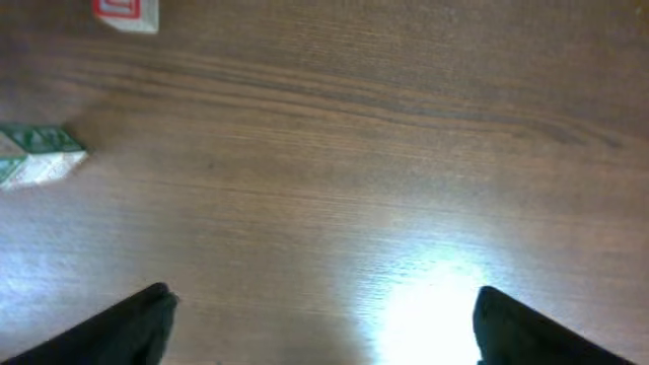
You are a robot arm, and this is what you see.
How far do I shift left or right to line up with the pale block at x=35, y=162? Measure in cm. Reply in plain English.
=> Looks like 19.3 centimeters left.
